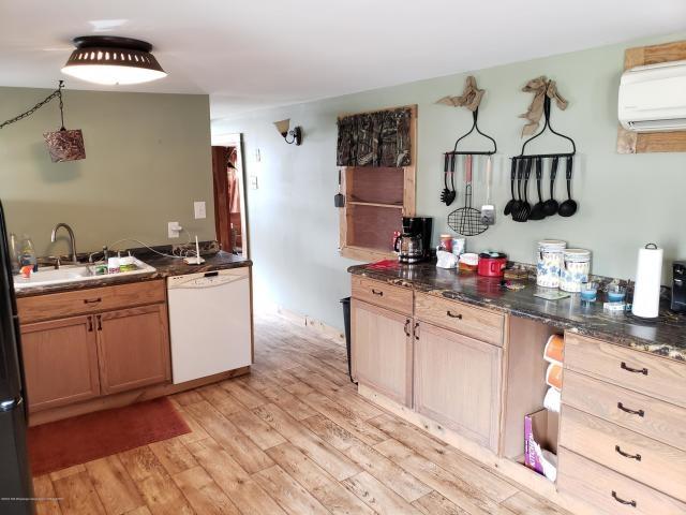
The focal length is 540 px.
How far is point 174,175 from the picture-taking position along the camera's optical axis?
403 cm

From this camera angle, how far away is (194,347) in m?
3.58

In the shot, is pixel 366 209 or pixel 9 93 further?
pixel 366 209

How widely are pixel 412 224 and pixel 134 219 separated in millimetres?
2011

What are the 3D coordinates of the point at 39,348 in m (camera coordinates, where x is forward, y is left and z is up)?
(3.05, 1.73, -0.52)

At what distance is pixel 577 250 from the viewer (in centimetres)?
273

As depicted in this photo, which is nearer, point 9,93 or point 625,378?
point 625,378

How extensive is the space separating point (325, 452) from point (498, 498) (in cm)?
91

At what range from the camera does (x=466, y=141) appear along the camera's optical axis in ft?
10.8

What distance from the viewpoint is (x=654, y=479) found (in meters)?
2.01

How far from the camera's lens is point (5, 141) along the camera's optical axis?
341 centimetres

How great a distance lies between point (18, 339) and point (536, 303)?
207 cm

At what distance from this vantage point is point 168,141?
397 centimetres

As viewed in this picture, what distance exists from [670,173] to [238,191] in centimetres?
462

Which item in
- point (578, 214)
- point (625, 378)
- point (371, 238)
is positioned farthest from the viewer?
point (371, 238)

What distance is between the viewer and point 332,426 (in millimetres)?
3135

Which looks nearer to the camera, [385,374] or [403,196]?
[385,374]

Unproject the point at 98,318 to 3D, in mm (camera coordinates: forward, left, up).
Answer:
(3193, 1461, -361)

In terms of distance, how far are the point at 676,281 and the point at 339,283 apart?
2.70m

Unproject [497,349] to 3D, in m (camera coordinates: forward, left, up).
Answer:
(2.54, -0.73, -0.43)

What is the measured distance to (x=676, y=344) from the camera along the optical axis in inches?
75.2

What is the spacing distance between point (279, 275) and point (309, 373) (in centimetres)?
163

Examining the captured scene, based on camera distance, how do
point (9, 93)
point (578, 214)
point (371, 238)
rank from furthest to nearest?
point (371, 238), point (9, 93), point (578, 214)
